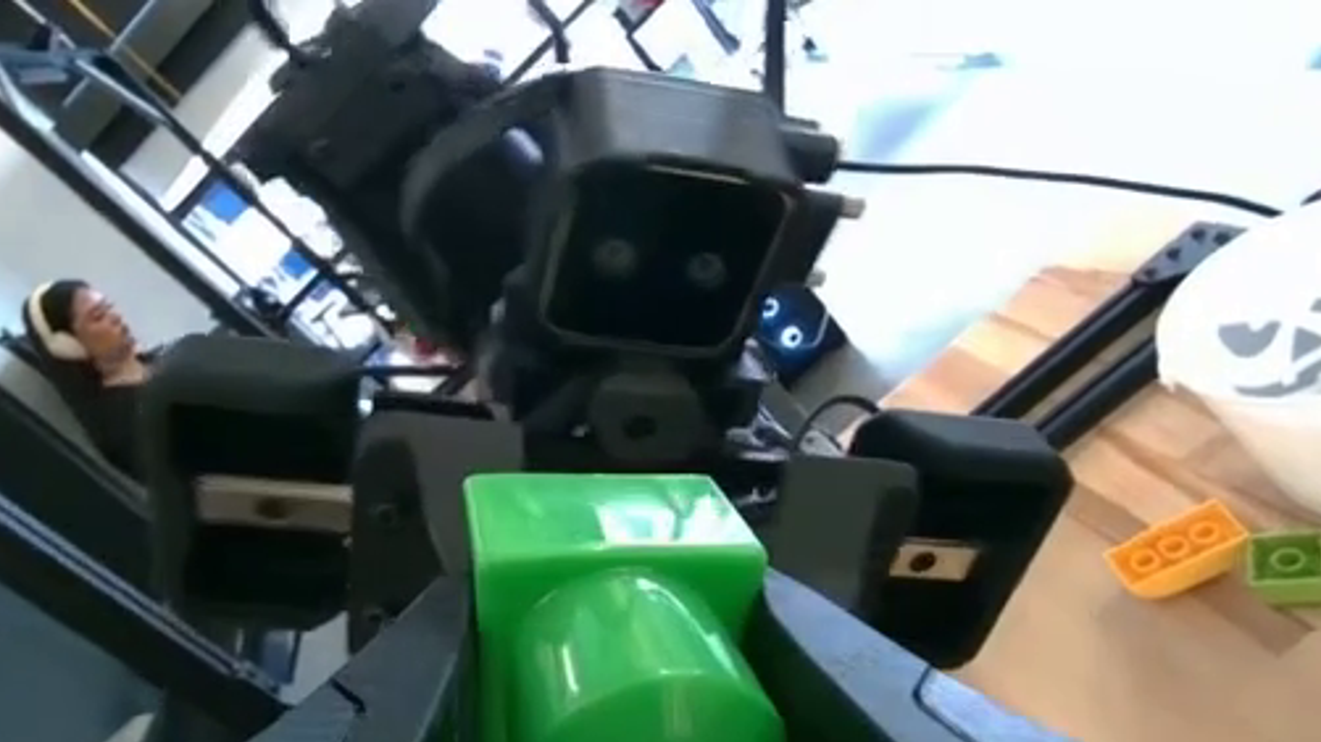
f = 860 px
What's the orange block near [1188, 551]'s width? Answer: 0.038 m
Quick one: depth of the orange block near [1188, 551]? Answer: 0.476 m
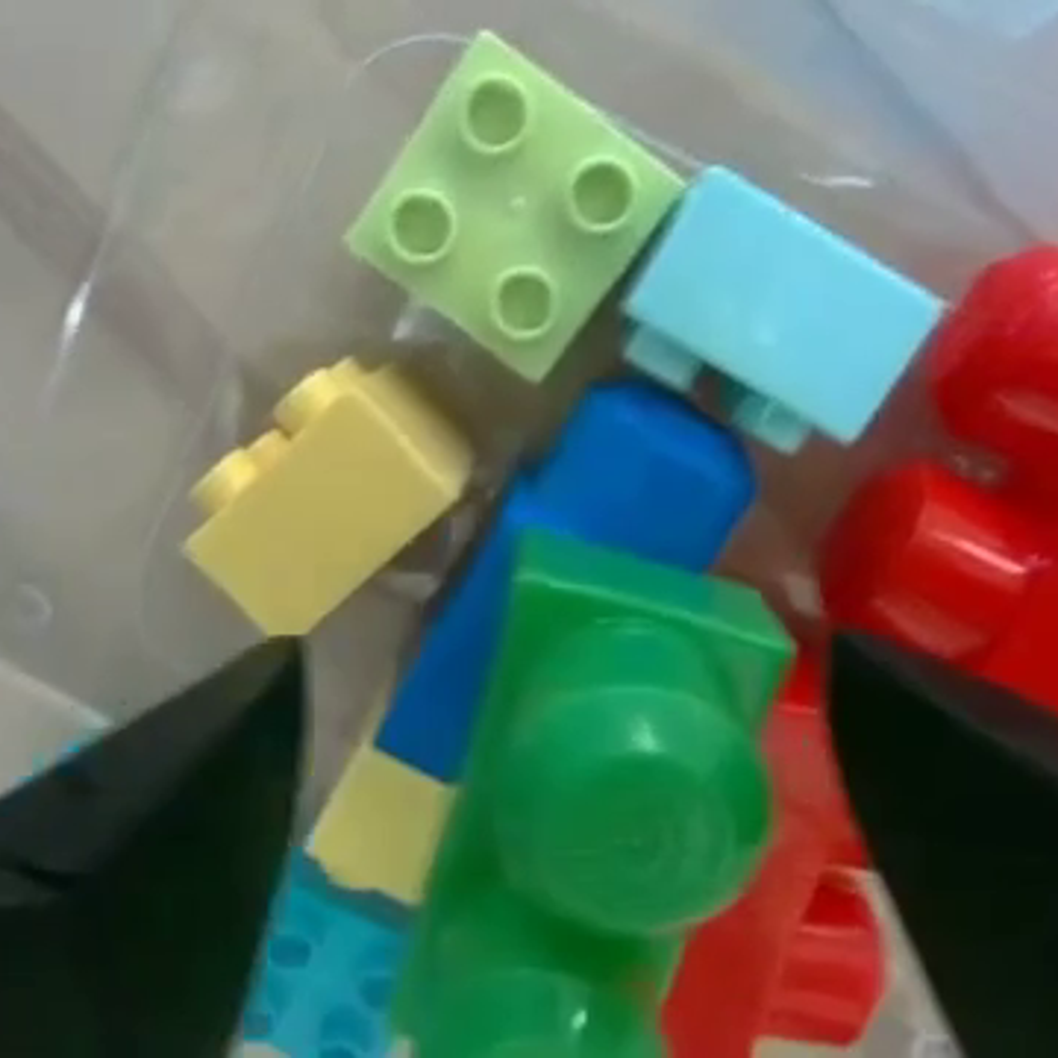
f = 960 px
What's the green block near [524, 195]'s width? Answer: 0.030 m
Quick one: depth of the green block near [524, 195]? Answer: 0.119 m
